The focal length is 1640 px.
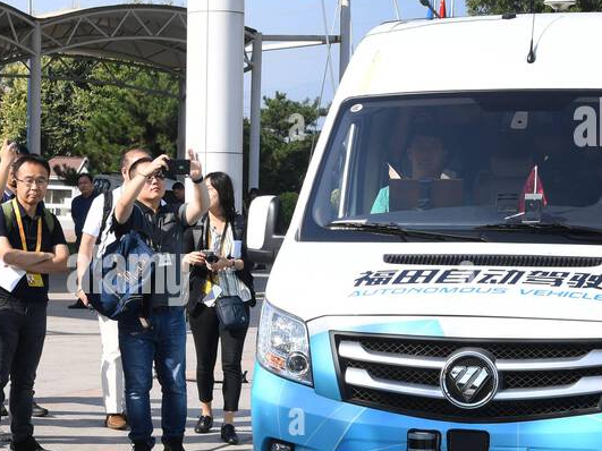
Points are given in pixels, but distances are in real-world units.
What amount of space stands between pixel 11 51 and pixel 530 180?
35.7 m

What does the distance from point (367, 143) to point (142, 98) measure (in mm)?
60286

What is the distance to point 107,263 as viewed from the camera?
10.1 meters

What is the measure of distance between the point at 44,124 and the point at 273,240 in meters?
66.8

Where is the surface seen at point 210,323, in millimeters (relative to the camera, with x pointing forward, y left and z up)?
(11562, 637, -690)

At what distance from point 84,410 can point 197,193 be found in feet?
8.56

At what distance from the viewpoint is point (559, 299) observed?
271 inches

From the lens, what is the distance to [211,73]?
16.8m

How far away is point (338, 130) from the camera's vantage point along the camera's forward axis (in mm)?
8409

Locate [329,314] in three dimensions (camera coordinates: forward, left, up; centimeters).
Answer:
(709, -12, -38)

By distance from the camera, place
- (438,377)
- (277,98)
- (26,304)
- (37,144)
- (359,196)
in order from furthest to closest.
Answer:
(277,98) > (37,144) > (26,304) > (359,196) > (438,377)

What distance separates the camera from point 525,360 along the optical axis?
6.79 meters

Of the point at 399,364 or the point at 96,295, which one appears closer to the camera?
the point at 399,364

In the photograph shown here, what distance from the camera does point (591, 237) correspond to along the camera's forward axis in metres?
7.50

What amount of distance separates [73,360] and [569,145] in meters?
9.00

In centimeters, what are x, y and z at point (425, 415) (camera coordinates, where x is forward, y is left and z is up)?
(685, -52, -79)

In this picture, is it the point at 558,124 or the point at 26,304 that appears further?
the point at 26,304

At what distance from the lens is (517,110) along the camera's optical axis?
323 inches

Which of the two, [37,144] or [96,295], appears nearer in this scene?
[96,295]

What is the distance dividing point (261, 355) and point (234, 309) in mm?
3948

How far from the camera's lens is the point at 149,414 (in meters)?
10.1

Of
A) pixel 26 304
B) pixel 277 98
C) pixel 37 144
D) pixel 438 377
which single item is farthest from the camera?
pixel 277 98

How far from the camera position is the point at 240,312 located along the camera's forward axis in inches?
449
